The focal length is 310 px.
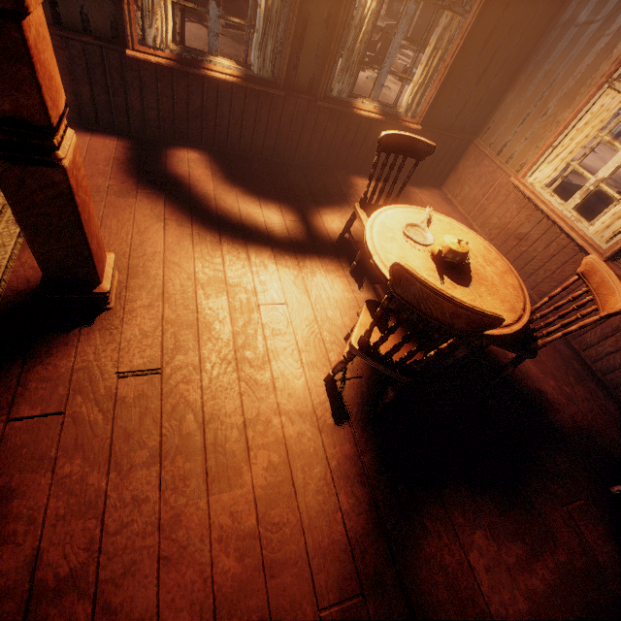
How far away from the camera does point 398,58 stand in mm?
14703

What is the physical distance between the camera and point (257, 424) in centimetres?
203

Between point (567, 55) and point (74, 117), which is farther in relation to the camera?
point (567, 55)

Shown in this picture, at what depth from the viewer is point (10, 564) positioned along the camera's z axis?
4.44 feet

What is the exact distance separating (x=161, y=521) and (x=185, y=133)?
3943 millimetres

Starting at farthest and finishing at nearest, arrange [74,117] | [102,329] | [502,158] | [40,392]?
[502,158]
[74,117]
[102,329]
[40,392]

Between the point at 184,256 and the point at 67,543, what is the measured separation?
6.63 ft

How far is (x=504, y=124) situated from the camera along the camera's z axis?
4.40m

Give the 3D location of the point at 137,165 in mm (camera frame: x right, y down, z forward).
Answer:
(-1851, -1550, 3318)

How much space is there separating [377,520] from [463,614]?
2.04 feet

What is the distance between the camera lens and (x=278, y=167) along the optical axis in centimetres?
420

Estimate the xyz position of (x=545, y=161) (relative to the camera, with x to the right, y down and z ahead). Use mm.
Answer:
(2931, -1855, 3867)

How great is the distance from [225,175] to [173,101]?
3.01ft

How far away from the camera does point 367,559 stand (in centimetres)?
175

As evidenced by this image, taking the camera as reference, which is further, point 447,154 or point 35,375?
point 447,154

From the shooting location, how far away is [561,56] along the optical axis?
373 centimetres

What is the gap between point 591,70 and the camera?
11.4 ft

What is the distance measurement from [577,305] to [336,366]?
1.87m

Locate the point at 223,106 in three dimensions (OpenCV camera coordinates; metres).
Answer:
(-1.01, -2.38, 3.62)

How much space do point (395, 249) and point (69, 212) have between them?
2.01 m

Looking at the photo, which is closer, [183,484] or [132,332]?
[183,484]

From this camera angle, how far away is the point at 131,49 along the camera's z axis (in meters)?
3.01

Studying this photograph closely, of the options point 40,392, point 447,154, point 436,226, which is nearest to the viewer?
point 40,392
